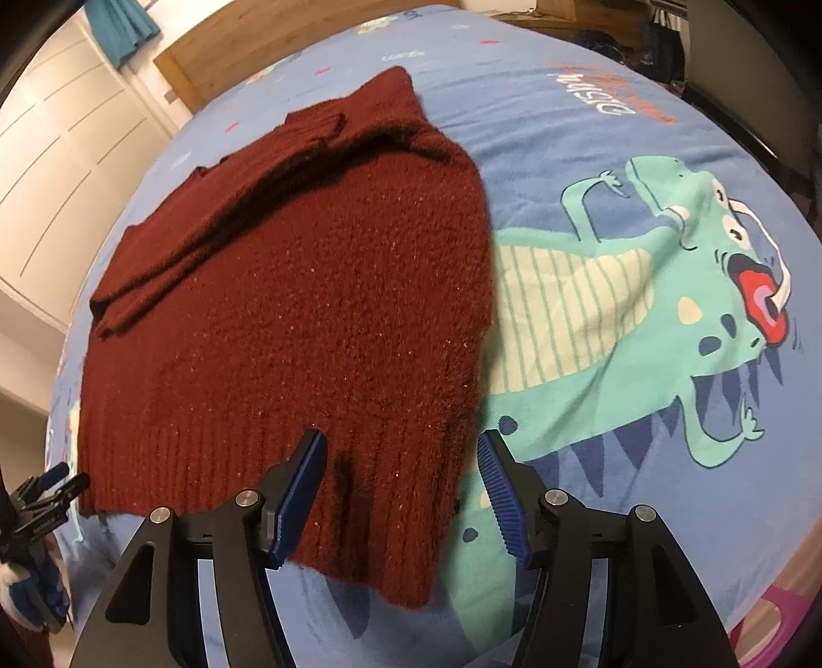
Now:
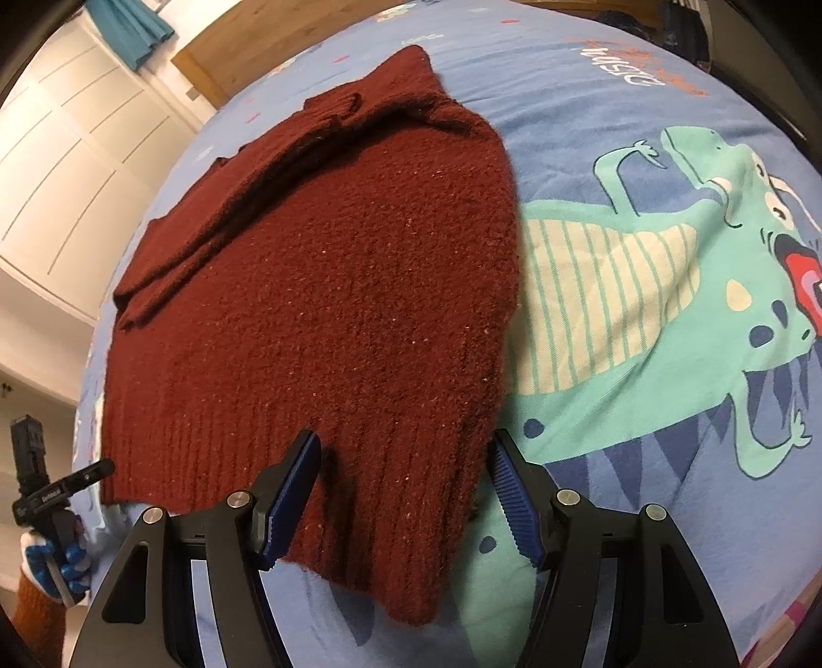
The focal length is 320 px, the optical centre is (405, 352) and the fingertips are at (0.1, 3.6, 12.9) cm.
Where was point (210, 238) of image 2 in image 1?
[195, 249]
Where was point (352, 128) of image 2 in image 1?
[338, 151]
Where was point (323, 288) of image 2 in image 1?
[313, 304]
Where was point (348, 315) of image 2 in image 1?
[338, 330]
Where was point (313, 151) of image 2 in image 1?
[300, 171]
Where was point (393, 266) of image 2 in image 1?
[379, 286]
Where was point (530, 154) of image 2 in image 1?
[503, 183]
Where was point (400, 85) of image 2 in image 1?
[385, 109]
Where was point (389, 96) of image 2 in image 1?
[375, 121]
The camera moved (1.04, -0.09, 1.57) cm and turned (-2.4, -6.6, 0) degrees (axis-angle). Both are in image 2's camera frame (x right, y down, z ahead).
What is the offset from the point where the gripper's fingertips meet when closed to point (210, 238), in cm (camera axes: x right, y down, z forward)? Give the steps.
Match in image 1: (195, 249)
Lens distortion: too large to triangulate
Depth by eye ≈ 22.2 cm
Right of the camera ≈ -16.6 cm
Down from the camera ≈ -9.7 cm
From the fingertips = (right, down, depth) - fingertips = (-16.6, -9.7, 22.2) - (0.1, 3.6, 12.9) = (-16.7, -13.3, 9.3) cm
Between the fingers? no
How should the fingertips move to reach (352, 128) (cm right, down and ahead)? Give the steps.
Match in image 1: (338, 151)
Lens distortion: large, but it has little effect on this depth
With the camera's turn undone = (338, 151) rotated by (2.4, 6.6, 0) degrees = (374, 136)
Shift in x = 374 - 352 = 22 px
Pixels from centre = 374 - 405 = -31 px
Depth = (focal length * move right - pixels from centre * move ahead) / shift = (320 * 1.04 - (-31) * 1.57) / 22 = (332.8 - (-48.67)) / 22 = 381.47 / 22 = 17.3 cm
Right of the camera ≈ -3.6 cm
Down from the camera ≈ -15.0 cm
From the fingertips = (right, down, depth) - fingertips = (-3.6, -15.0, 17.3) - (0.1, 3.6, 12.9) = (-3.7, -18.6, 4.4) cm
Between the fingers? no
